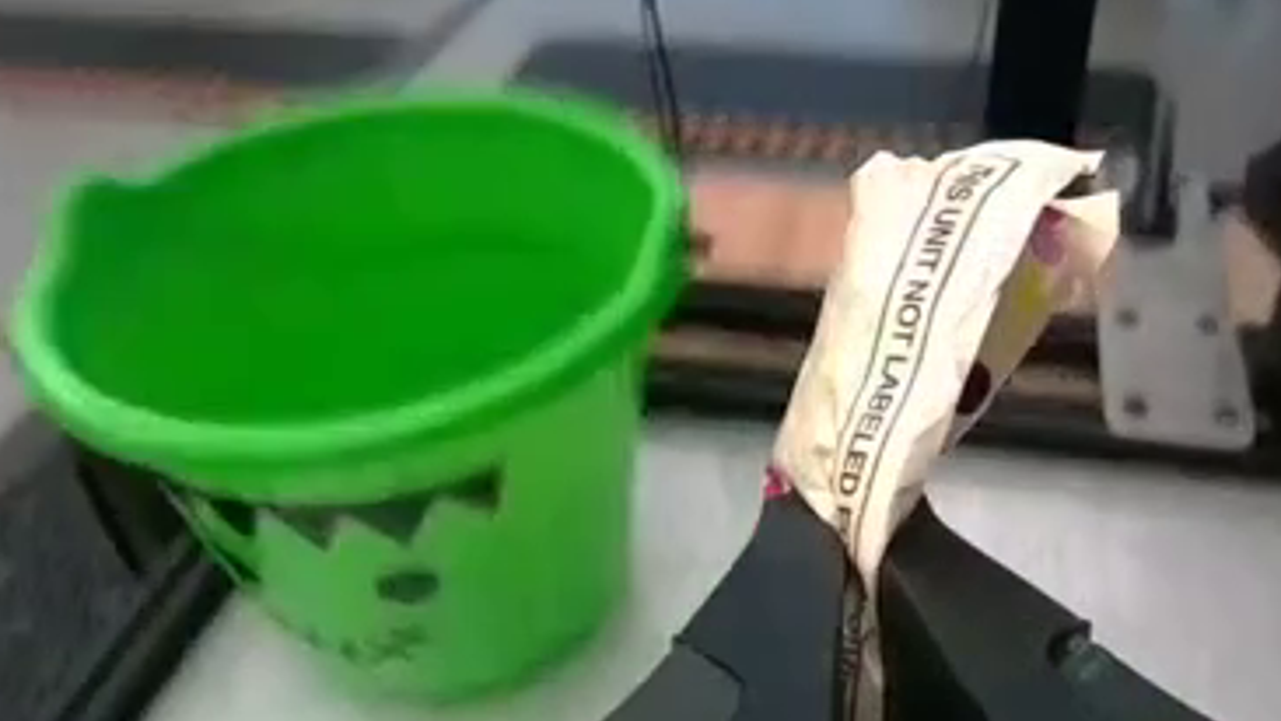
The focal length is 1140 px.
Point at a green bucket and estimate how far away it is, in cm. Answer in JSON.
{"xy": [337, 313], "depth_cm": 37.6}
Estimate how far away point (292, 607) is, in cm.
29.2
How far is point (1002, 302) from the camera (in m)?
0.10
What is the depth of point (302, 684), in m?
0.34
